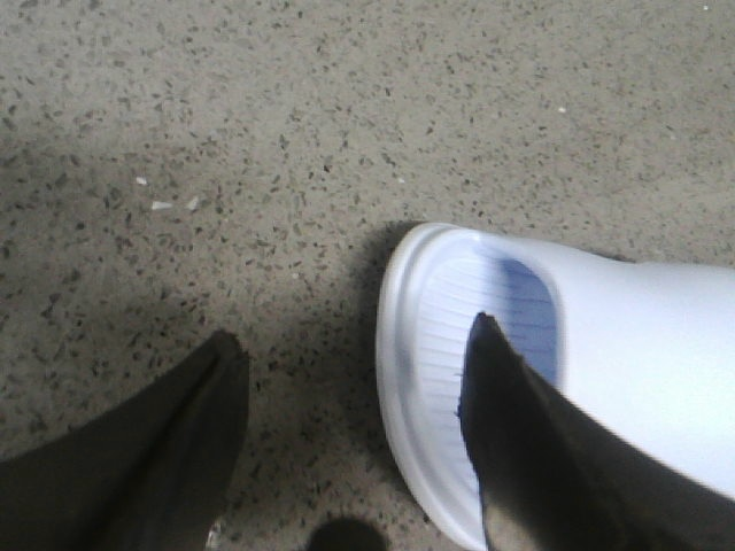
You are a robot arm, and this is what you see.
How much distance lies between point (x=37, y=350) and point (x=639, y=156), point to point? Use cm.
25.2 centimeters
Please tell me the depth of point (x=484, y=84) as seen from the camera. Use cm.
22.5 centimeters
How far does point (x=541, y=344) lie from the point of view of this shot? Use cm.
16.6 centimeters
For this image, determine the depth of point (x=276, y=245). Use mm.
169 millimeters
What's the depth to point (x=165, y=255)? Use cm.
15.3 centimeters
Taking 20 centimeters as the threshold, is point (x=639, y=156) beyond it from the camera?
yes
